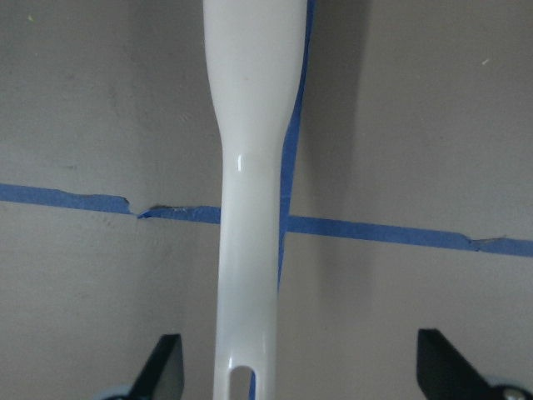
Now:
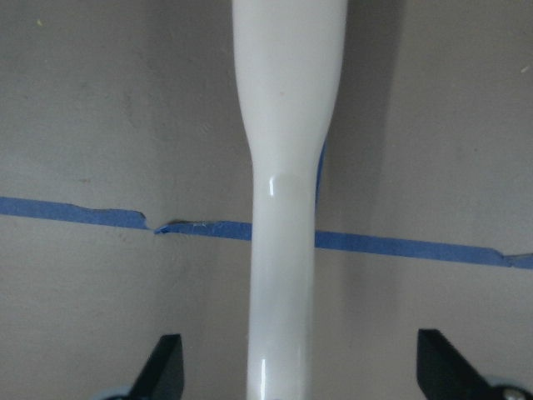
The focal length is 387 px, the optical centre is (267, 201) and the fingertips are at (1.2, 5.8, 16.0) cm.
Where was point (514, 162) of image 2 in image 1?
[478, 150]
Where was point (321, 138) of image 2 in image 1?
[286, 123]
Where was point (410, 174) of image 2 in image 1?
[380, 161]
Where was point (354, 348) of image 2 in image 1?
[330, 331]
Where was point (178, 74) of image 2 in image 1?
[160, 66]
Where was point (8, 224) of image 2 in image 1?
out of view
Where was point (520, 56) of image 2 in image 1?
[480, 49]
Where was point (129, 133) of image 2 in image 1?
[113, 122]
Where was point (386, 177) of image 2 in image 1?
[357, 165]
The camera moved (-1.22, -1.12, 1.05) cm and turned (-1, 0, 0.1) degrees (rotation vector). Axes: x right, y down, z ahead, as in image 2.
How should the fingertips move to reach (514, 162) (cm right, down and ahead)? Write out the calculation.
In image 1: (478, 150)
Lens distortion: small
With the camera's turn undone = (478, 150) rotated by (1, 0, -0.1) degrees = (478, 143)
Shift in x = 478 - 514 = -36 px
Pixels from centre = 478 - 267 = 211 px
Depth = (focal length × move right - pixels from centre × move ahead) / shift = (387 × (-1.22) - 211 × 1.05) / (-36) = (-472.14 - 221.55) / (-36) = -693.69 / (-36) = 19.3 cm
Right of the camera = (x - centre x) × depth / focal length = (514 - 267) × 19.3 / 387 = 12.3 cm
Down from the camera = (y - centre y) × depth / focal length = (162 - 201) × 19.3 / 387 = -1.9 cm
Offset = (right, down, depth) - fingertips = (12.3, -1.9, 19.3) - (1.2, 5.8, 16.0) = (11.1, -7.7, 3.3) cm
Would the fingertips close on that exact spot? no
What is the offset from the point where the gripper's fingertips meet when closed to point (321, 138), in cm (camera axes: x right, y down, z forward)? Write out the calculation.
In image 1: (286, 123)
Lens distortion: small
With the camera's turn undone = (286, 123) rotated by (1, 0, -0.1) degrees = (286, 116)
Shift in x = 286 - 321 = -35 px
Pixels from centre = 286 - 267 = 19 px
Depth = (focal length × move right - pixels from centre × move ahead) / shift = (387 × (-1.22) - 19 × 1.05) / (-35) = (-472.14 - 19.95) / (-35) = -492.09 / (-35) = 14.1 cm
Right of the camera = (x - centre x) × depth / focal length = (321 - 267) × 14.1 / 387 = 2.0 cm
Down from the camera = (y - centre y) × depth / focal length = (138 - 201) × 14.1 / 387 = -2.3 cm
Offset = (right, down, depth) - fingertips = (2.0, -2.3, 14.1) - (1.2, 5.8, 16.0) = (0.8, -8.1, -1.9) cm
Would the fingertips close on that exact spot? no
